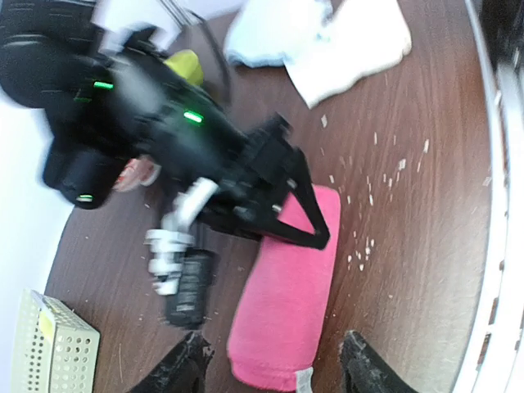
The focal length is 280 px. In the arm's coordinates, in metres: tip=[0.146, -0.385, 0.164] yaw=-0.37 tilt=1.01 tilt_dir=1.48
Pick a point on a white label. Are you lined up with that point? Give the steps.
White label: pixel (304, 376)
Spot straight below the gripper: (340, 345)
Offset right in the picture ≈ -0.020 m
Offset up in the picture ≈ -0.022 m
Picture right, in the arm's axes = (cos(yaw), sin(yaw)) = (cos(-0.37), sin(-0.37)) = (0.932, -0.362)
Picture up, in the arm's axes = (-sin(yaw), cos(yaw)) = (0.362, 0.932)
Move = offset right * picture right + offset up * picture up = -0.020 * (0.932, -0.362) + (-0.022) * (0.362, 0.932) = (-0.027, -0.013) m
Goal = tip + move = (0.146, -0.385) + (-0.027, -0.013) = (0.119, -0.398) m
Distance to move = sqrt((-0.027)^2 + (-0.013)^2) = 0.030 m
Lined up (within 0.02 m)? 0.030 >= 0.02, so no
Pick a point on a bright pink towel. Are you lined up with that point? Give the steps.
Bright pink towel: pixel (279, 318)
Spot straight below the gripper: (340, 345)
Offset right in the picture ≈ -0.032 m
Offset up in the picture ≈ 0.022 m
Picture right, in the arm's axes = (cos(yaw), sin(yaw)) = (cos(-0.37), sin(-0.37)) = (0.932, -0.362)
Picture up, in the arm's axes = (-sin(yaw), cos(yaw)) = (0.362, 0.932)
Move = offset right * picture right + offset up * picture up = -0.032 * (0.932, -0.362) + 0.022 * (0.362, 0.932) = (-0.022, 0.032) m
Goal = tip + move = (0.146, -0.385) + (-0.022, 0.032) = (0.124, -0.353) m
Distance to move = sqrt((-0.022)^2 + 0.032^2) = 0.039 m
Lined up (within 0.02 m)? 0.039 >= 0.02, so no
